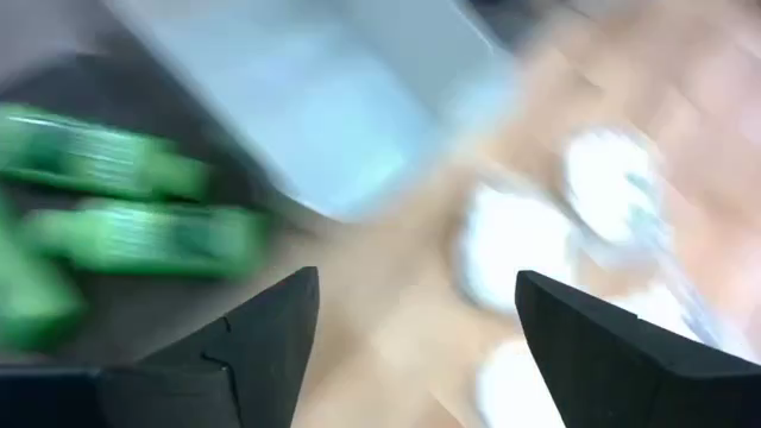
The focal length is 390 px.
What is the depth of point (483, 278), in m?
0.236
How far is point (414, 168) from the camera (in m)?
0.262
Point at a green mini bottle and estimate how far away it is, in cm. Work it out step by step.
Location: (62, 152)
Endpoints: (93, 192), (106, 127)
Size in pixels = √((106 - 93)² + (192 - 127)²) = 66 px
True size ≈ 3.4 cm
Depth = focal length × true size / size in pixels = 390 × 3.4 / 66 = 20.1 cm
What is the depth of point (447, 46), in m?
0.229
